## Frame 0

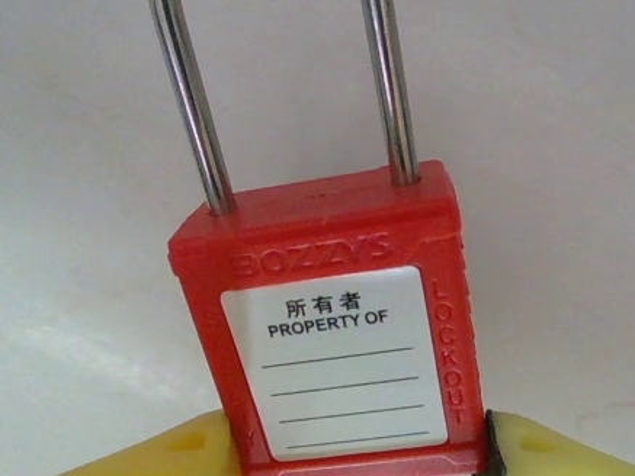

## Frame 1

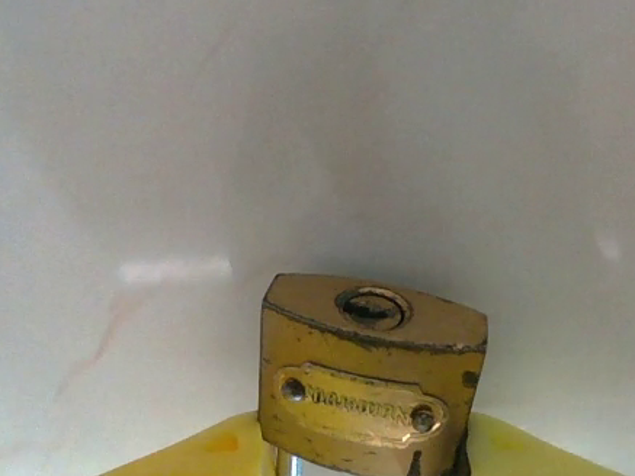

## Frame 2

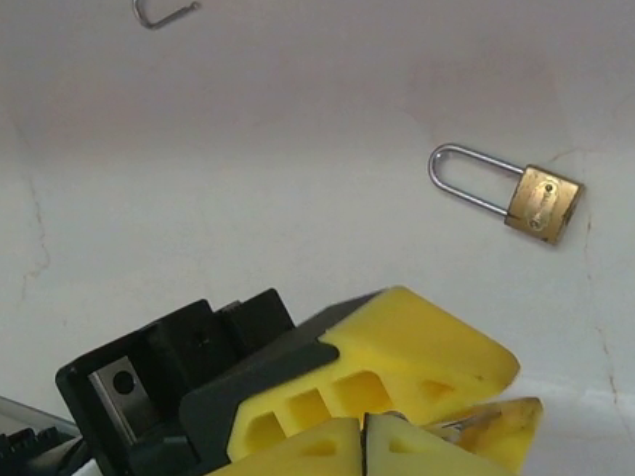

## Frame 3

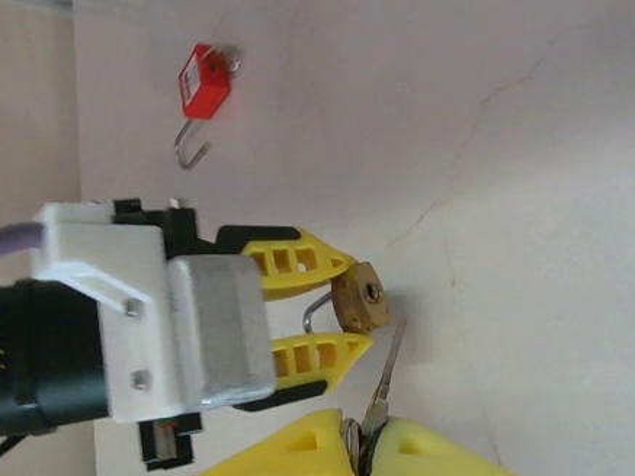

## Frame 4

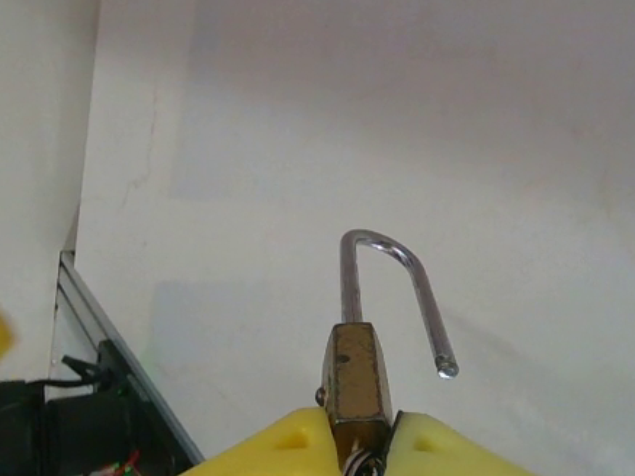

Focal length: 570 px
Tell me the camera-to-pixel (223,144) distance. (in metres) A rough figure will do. 0.37 metres
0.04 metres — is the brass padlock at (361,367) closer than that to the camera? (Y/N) N
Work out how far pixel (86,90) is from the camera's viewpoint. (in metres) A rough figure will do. 0.67 metres
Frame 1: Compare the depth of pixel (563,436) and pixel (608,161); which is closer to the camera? pixel (608,161)
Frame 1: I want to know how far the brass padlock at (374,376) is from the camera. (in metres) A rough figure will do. 0.08 metres
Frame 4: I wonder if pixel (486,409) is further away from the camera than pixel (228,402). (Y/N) N
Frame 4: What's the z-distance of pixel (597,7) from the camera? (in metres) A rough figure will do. 0.17 metres
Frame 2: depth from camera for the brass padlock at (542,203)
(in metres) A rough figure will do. 0.25 metres
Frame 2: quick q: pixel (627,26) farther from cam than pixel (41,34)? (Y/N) N
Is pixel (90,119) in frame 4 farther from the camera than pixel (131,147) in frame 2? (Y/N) Y
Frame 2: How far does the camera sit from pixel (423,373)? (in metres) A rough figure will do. 0.11 metres
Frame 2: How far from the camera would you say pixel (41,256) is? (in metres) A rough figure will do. 0.53 metres
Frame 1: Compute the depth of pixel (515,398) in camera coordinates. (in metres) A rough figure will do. 0.10 metres
